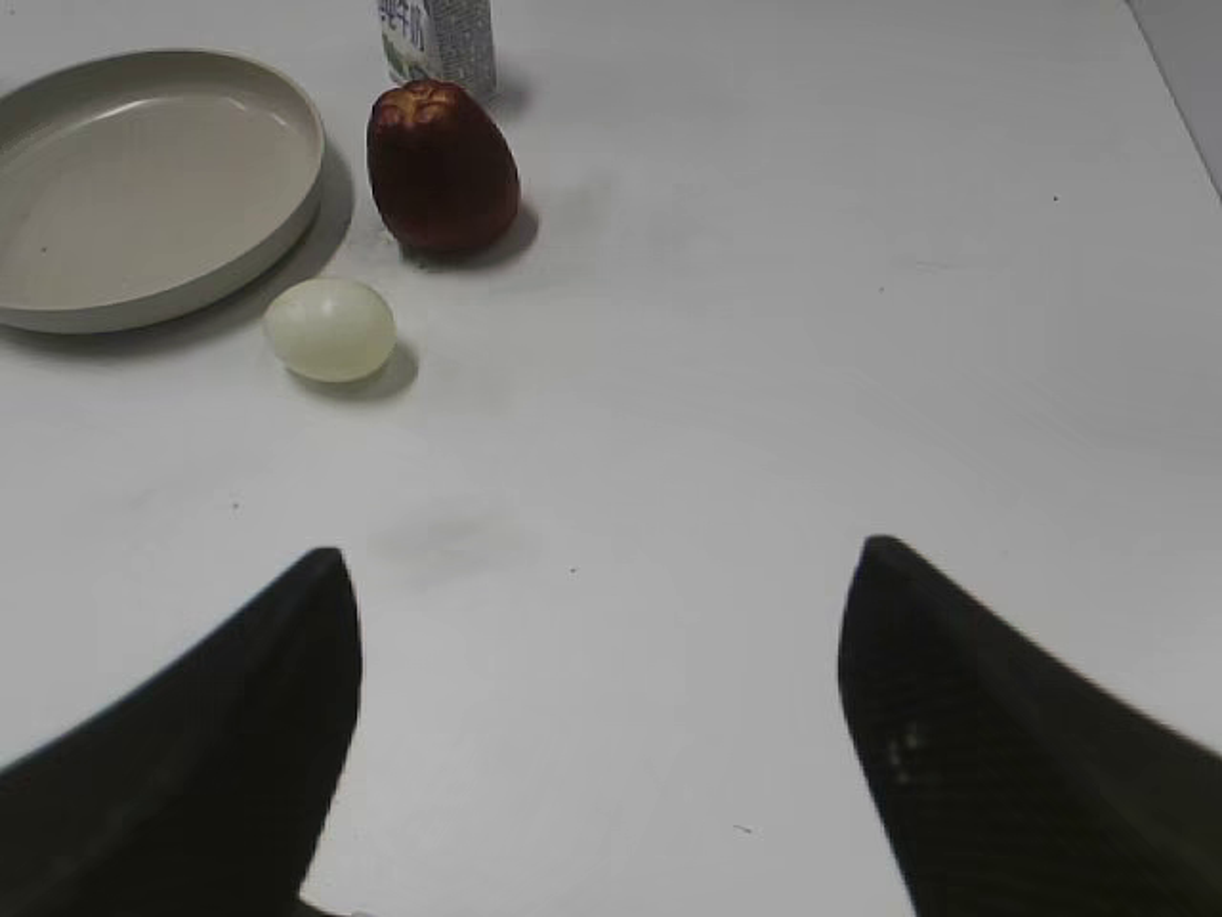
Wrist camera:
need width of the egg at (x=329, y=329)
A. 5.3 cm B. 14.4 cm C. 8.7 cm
A. 5.3 cm
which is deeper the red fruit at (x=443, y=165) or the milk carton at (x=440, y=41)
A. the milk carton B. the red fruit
A. the milk carton
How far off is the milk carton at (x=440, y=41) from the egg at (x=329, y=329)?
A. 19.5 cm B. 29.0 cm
A. 19.5 cm
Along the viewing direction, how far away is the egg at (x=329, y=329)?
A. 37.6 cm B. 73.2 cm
A. 37.6 cm
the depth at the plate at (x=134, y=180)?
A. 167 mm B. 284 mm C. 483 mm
C. 483 mm
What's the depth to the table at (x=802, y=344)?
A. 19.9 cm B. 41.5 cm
B. 41.5 cm
